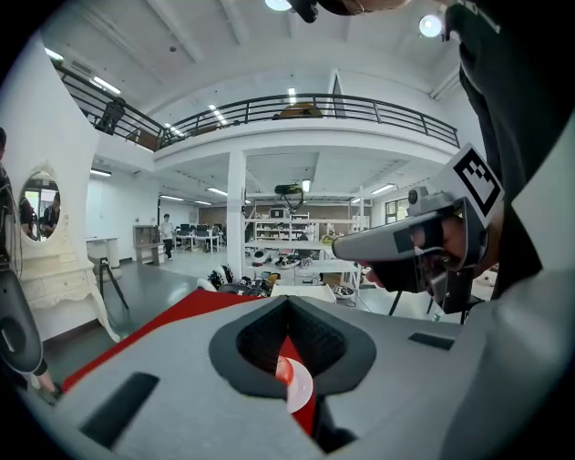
sensor-to-point [201, 210] distance (m): 6.4
straight-line distance point [201, 210] to point [207, 118] (m): 5.0
distance point [291, 123] to point [244, 222] (m): 1.9
sensor-to-point [409, 171] distance (m): 3.0
point [377, 114] ↔ point [409, 171] distance (m): 2.0
range to point [207, 118] (m): 2.4
depth to point [244, 222] (m): 2.4
